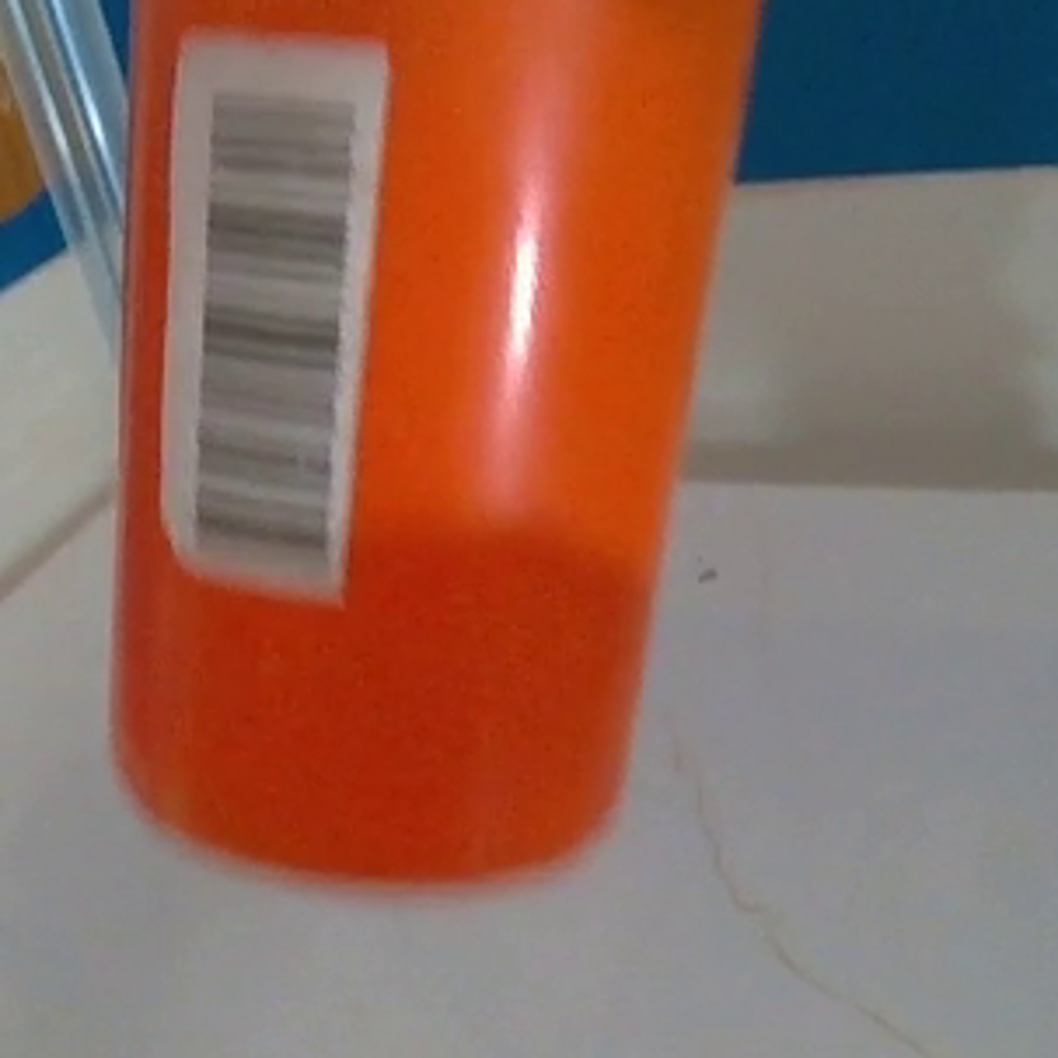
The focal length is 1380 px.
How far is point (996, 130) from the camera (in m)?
0.58
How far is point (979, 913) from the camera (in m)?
0.41
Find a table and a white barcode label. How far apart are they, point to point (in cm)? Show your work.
Table: at (1038, 853), depth ~ 42.8 cm
White barcode label: at (274, 305), depth ~ 10.4 cm
Offset in the image plane ~ 21.2 cm
Depth offset = 42.8 - 10.4 = 32.4 cm
Straight-line distance = sqrt(offset in the image plane**2 + depth offset**2) = sqrt(21.2**2 + 32.4**2) = 38.7 cm
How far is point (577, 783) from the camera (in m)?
0.12
